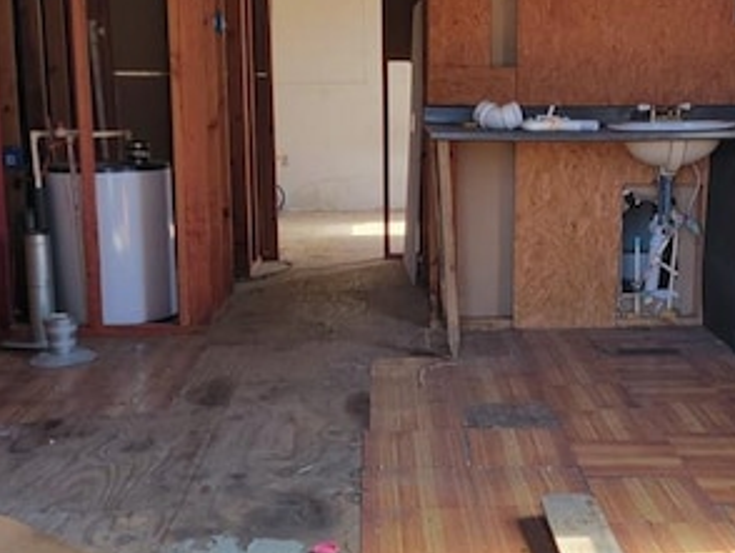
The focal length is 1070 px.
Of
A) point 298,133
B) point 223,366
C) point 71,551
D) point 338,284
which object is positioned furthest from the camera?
point 298,133

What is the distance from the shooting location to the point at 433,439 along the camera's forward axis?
3627mm

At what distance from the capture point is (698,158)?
480 centimetres

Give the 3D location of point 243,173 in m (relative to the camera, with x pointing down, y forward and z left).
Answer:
(-0.64, 6.81, 0.77)

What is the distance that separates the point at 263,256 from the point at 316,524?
434cm

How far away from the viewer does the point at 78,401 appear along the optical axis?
4.18 metres

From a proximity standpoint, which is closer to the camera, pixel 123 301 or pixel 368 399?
pixel 368 399

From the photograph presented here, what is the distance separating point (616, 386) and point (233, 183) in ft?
10.8

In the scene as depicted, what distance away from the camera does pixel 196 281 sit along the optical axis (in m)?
5.30

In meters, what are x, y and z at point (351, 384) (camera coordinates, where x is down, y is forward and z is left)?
(0.43, 4.30, 0.06)

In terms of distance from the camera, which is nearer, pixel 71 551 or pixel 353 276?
pixel 71 551

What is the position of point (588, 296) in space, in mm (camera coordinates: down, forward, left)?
(99, 5204, -1093)

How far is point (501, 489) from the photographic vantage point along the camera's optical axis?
3188mm

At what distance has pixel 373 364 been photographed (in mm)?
4579

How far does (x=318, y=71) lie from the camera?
1005 cm

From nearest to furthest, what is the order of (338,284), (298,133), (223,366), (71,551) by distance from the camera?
(71,551)
(223,366)
(338,284)
(298,133)

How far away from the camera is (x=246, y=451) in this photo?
3560mm

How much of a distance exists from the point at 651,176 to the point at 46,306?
288 cm

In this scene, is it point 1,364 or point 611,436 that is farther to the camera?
point 1,364

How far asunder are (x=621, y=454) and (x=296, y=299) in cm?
288

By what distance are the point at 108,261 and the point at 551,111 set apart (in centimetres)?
219

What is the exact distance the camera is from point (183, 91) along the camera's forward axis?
5.11m

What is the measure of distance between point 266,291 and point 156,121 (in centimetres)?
145
